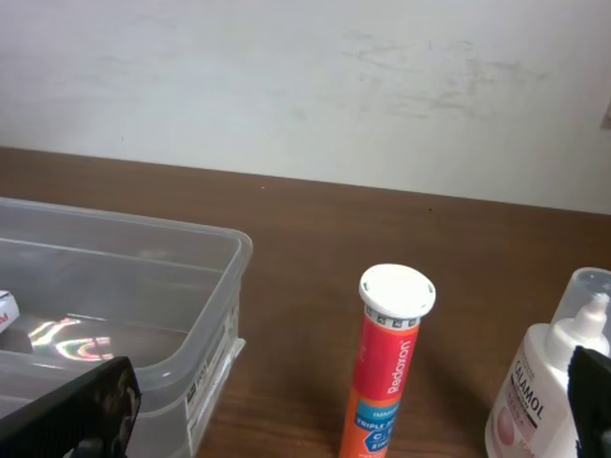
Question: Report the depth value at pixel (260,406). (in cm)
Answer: About 28.6cm.

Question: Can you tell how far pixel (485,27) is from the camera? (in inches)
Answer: It's 19.5in away.

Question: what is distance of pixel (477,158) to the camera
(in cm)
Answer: The camera is 57.8cm from pixel (477,158).

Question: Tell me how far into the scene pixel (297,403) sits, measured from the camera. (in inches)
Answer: Looks like 11.4in.

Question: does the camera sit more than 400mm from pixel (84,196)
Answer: yes

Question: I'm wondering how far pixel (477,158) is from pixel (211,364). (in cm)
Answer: Estimated: 48.5cm.

